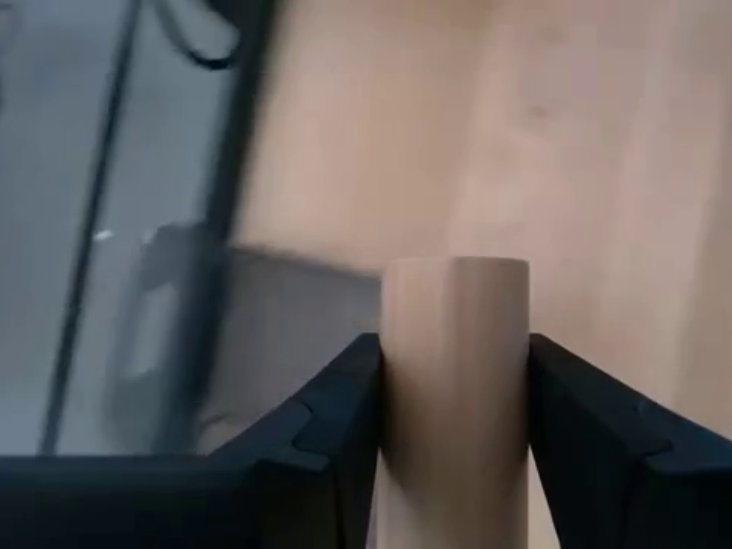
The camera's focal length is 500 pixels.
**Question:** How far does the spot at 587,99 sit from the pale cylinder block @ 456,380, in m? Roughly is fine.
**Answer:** 0.26 m

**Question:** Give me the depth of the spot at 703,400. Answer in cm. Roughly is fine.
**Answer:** 25 cm

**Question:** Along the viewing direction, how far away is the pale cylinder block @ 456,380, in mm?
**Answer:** 84 mm

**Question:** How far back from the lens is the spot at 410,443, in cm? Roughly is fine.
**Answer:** 9 cm

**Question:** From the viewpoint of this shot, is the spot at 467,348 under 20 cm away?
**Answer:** yes

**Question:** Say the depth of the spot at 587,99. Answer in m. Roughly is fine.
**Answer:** 0.29 m

